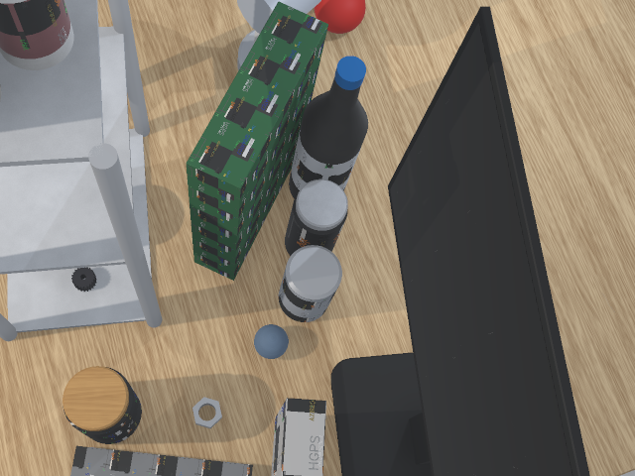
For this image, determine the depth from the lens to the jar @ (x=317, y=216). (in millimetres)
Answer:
921
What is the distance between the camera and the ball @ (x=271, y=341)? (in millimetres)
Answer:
972
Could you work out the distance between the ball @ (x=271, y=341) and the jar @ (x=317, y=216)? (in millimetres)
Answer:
168
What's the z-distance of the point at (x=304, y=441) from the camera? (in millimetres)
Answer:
810
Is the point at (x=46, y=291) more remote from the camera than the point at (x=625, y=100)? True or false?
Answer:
false
